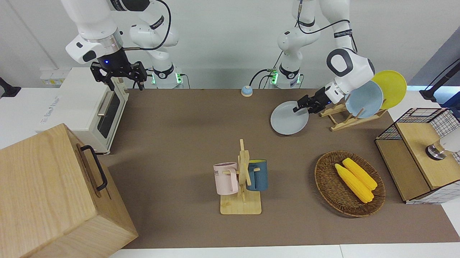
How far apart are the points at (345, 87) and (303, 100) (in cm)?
17.1
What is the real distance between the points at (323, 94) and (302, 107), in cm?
10.6
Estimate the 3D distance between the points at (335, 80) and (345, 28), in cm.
22.9
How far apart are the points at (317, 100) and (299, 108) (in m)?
0.091
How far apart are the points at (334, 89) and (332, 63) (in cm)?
10.3
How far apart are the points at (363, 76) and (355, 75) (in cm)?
2.5
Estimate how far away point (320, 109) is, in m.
1.039
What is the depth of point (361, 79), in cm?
84.0
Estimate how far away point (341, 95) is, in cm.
90.1
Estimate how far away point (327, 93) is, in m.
0.878
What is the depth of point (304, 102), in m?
0.972
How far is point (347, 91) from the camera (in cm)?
89.4
